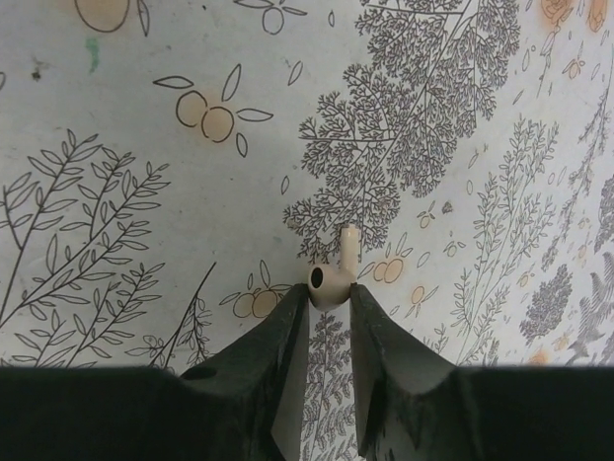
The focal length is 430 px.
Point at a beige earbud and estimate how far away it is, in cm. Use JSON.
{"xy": [331, 280], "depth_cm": 14.1}
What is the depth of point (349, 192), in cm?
15.1
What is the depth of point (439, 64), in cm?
15.6
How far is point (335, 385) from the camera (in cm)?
18.1
